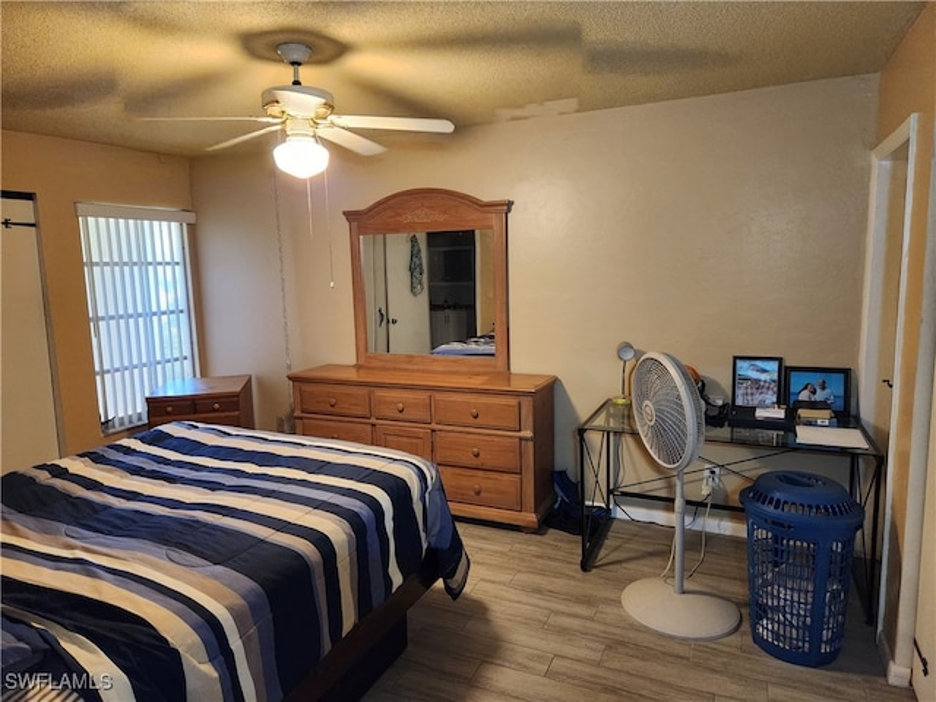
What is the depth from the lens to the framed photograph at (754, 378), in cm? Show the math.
Edge pixels: (755, 356), (755, 408)
Physical span parallel to the image plane ≈ 27.0 cm
Apparent span = 408 − 356 = 52 px
Focal length ≈ 590 px
Depth = focal length × physical span ÷ apparent span = 590 × 27.0 ÷ 52 = 306.3 cm
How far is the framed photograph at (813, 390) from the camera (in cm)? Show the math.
Edge pixels: (784, 390), (851, 390)
Physical span parallel to the image plane ≈ 33.4 cm
Apparent span = 851 − 784 = 67 px
Depth = focal length × physical span ÷ apparent span = 590 × 33.4 ÷ 67 = 294.1 cm
